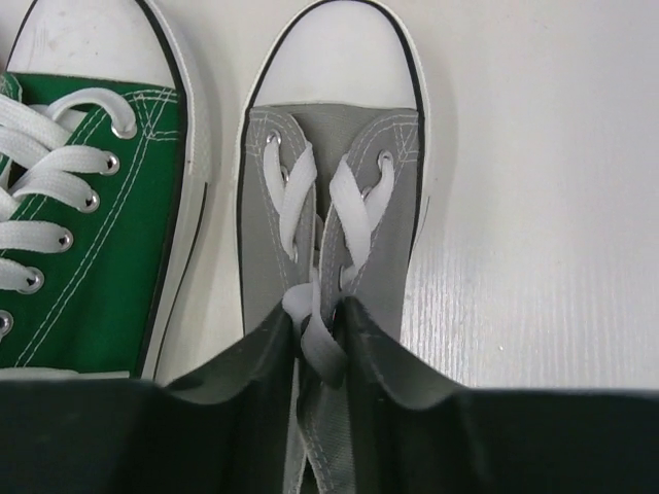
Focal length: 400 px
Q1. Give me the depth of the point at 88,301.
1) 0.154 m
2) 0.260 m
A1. 1)

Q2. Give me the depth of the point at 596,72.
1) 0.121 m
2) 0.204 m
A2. 2)

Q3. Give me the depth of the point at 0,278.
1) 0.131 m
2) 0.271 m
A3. 1)

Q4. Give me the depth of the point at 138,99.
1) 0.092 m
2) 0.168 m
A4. 2)

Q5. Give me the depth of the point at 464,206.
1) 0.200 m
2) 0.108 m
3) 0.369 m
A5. 1)

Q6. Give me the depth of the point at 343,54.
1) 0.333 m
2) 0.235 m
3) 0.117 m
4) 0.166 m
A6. 4)

